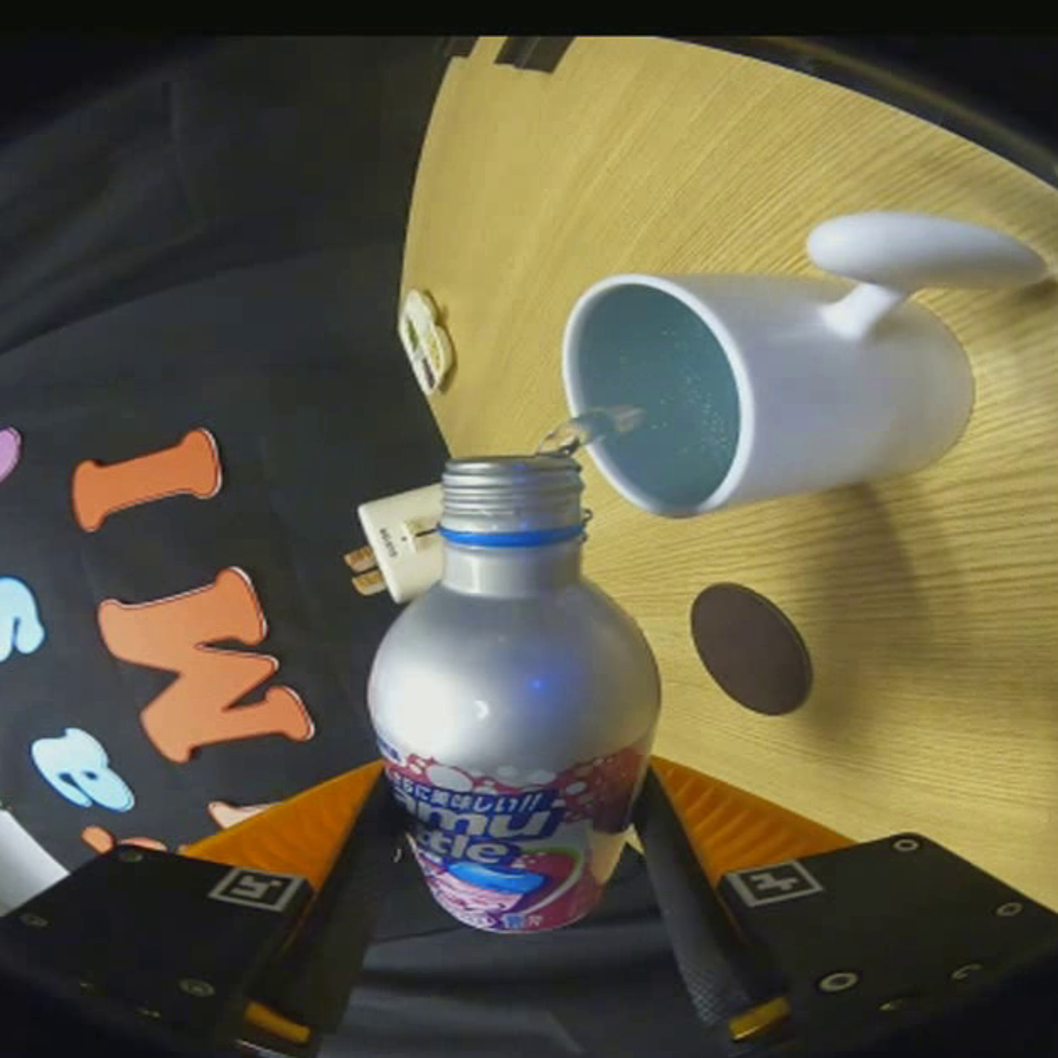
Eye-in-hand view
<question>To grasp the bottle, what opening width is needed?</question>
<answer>0.06 m.</answer>
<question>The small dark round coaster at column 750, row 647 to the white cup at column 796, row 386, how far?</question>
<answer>0.17 m.</answer>
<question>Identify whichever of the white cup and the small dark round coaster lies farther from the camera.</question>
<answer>The small dark round coaster.</answer>
